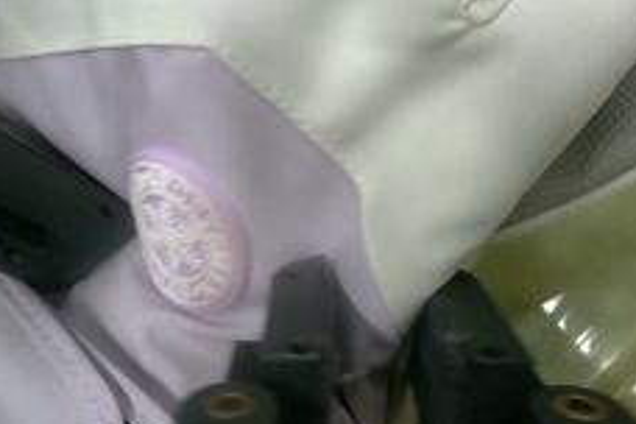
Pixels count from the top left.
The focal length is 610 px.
Operator: Tell me how far into the scene the round embroidered badge sits, measured from the camera.
(1) 19 centimetres
(2) 9 centimetres
(3) 13 centimetres
(4) 7 centimetres
Robot: 2
